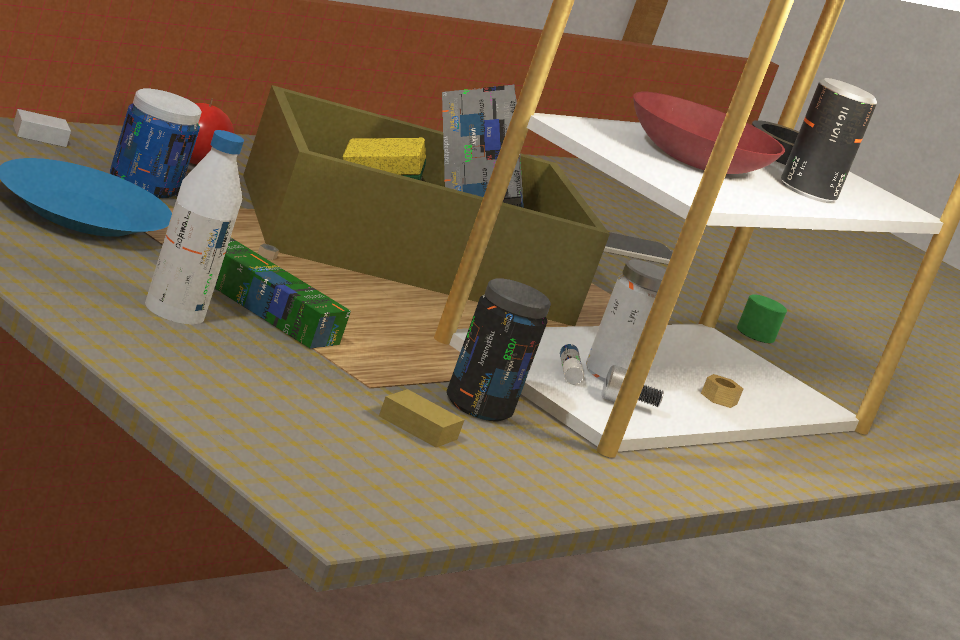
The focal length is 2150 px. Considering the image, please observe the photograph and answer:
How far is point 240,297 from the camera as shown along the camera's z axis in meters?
2.22

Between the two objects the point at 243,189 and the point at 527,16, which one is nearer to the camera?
the point at 243,189

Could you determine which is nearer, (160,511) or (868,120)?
(868,120)

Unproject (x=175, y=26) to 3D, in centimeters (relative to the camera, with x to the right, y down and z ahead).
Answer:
(-39.4, -38.0, 277.7)

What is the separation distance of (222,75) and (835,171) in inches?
36.82

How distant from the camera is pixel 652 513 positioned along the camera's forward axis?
2068 millimetres

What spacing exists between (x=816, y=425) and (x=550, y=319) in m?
0.33

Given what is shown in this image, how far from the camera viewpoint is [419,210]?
2.43 meters

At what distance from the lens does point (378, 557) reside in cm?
177.8

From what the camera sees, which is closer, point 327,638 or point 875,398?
point 875,398

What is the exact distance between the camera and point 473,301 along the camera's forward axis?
97.95 inches

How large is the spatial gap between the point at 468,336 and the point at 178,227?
30.6 centimetres

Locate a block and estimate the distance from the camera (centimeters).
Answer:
(421,418), 204.2 centimeters

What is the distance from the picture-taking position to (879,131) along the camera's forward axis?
4.77 metres

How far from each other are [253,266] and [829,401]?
2.432ft

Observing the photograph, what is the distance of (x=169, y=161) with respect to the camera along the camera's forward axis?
2.44 m

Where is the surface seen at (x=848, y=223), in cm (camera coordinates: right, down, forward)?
(39.4, -10.3, 229.3)

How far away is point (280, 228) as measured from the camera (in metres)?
2.41

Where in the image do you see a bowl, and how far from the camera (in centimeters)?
[702,125], 236.9 centimeters
